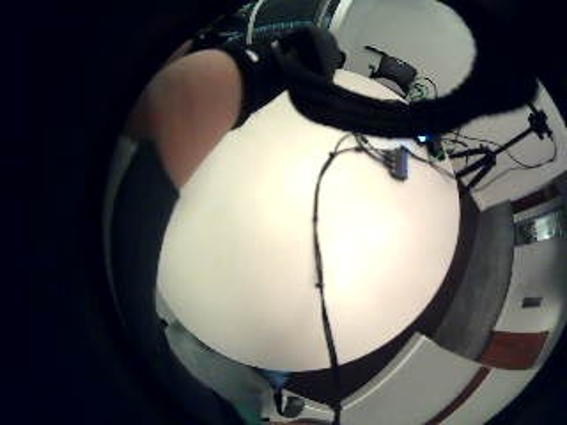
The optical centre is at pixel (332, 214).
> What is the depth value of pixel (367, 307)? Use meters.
0.232 m
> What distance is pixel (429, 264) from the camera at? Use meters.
0.276 m
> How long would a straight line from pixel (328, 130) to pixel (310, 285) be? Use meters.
0.341 m
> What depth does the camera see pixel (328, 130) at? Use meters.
0.318 m
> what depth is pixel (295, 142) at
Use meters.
0.297 m
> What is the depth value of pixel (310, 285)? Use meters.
0.224 m
